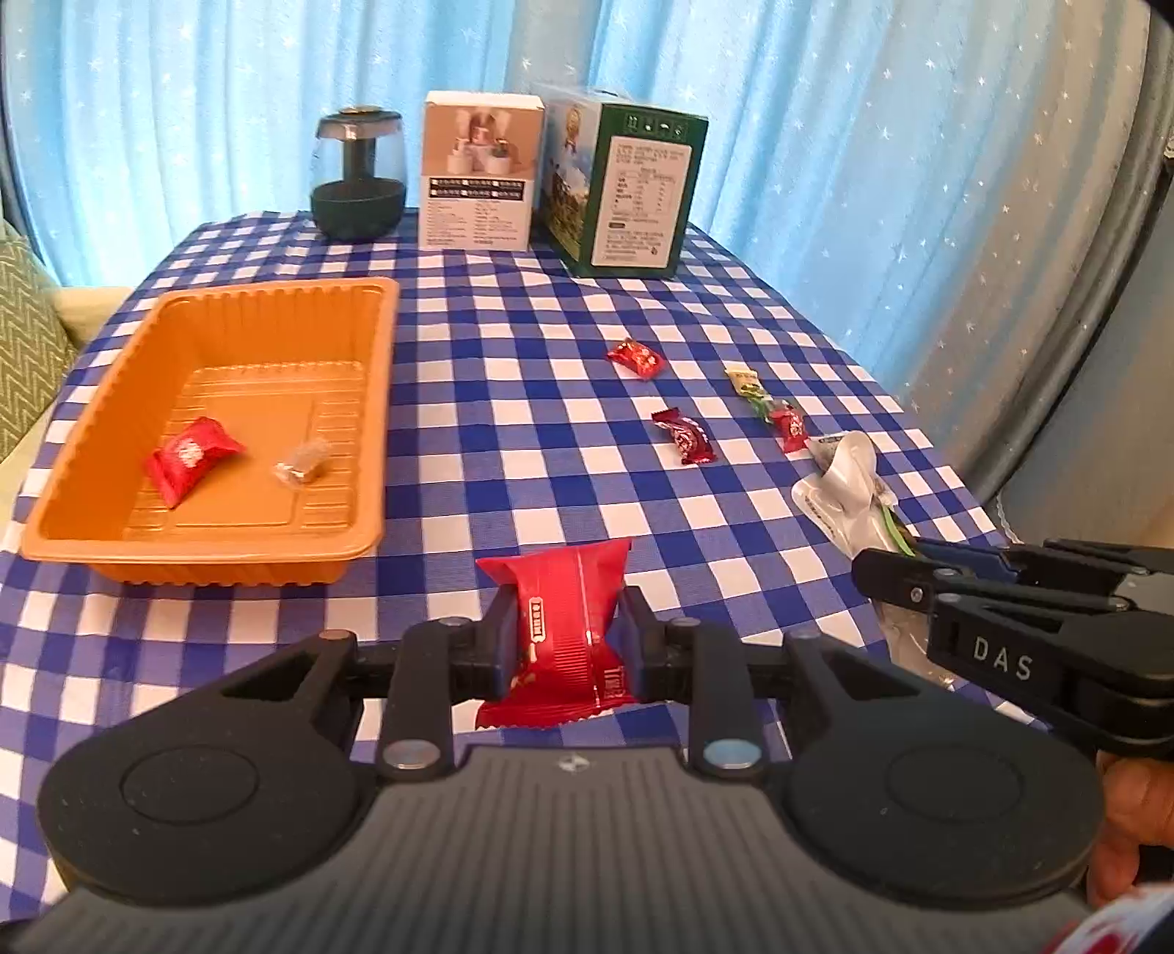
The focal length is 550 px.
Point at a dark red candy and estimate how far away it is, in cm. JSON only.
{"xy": [684, 437], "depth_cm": 39.6}
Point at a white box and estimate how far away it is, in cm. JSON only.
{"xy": [481, 180], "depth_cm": 56.3}
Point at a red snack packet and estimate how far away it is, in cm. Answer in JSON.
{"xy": [562, 631], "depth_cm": 13.8}
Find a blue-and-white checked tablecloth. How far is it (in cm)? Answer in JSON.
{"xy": [500, 411], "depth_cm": 40.8}
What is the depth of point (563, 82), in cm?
65.5
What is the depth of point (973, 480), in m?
1.154
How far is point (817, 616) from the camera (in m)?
0.310
